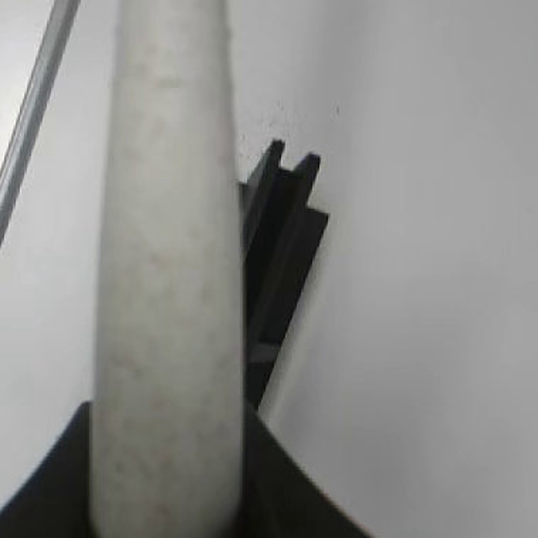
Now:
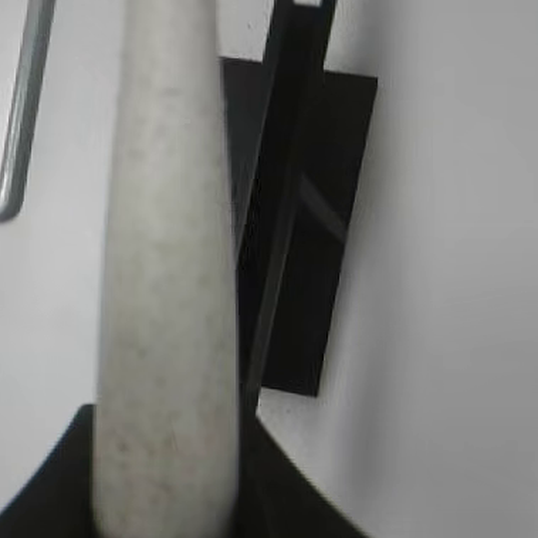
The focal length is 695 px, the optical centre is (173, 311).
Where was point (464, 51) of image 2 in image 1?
[407, 206]
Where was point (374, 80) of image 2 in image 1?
[326, 216]
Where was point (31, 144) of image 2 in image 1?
[13, 210]
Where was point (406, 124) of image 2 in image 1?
[348, 259]
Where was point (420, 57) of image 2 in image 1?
[370, 204]
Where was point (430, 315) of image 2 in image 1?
[339, 426]
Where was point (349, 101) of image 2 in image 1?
[304, 231]
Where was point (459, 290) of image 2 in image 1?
[366, 409]
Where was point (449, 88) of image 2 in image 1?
[389, 236]
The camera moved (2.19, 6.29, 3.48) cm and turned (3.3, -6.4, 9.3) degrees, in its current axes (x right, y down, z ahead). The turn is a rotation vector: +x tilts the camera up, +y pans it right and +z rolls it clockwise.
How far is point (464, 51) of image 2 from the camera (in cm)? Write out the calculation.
Match in image 1: (407, 206)
Lens distortion: small
Corrected for the turn = (407, 206) rotated by (-3.3, 6.4, -9.3) degrees = (476, 199)
Parallax in y = 199 - 51 = 148 px
Pixels from centre = 199 - 311 = -112 px
Depth = (focal length * move down - pixels from centre * move ahead) / parallax = (695 * 6.29 - (-112) * 3.48) / 148 = (4371.55 - (-389.76)) / 148 = 4761.31 / 148 = 32.2 cm
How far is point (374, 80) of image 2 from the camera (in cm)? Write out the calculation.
Match in image 1: (326, 216)
Lens distortion: small
Corrected for the turn = (326, 216) rotated by (-3.3, 6.4, -9.3) degrees = (393, 224)
Parallax in y = 224 - 80 = 144 px
Pixels from centre = 224 - 311 = -87 px
Depth = (focal length * move down - pixels from centre * move ahead) / parallax = (695 * 6.29 - (-87) * 3.48) / 144 = (4371.55 - (-302.76)) / 144 = 4674.31 / 144 = 32.5 cm
